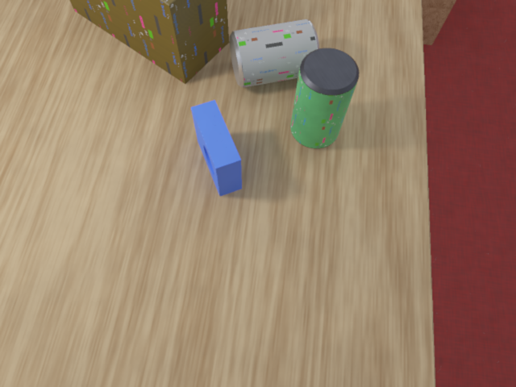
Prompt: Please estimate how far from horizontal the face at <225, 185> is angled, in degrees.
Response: 90°

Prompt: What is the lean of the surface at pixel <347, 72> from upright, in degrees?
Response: 90°

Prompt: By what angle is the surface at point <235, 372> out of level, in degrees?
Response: 0°

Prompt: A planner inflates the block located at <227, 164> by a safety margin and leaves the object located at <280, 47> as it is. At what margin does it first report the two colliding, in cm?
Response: 7 cm

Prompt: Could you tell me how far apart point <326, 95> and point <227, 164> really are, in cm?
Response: 13 cm

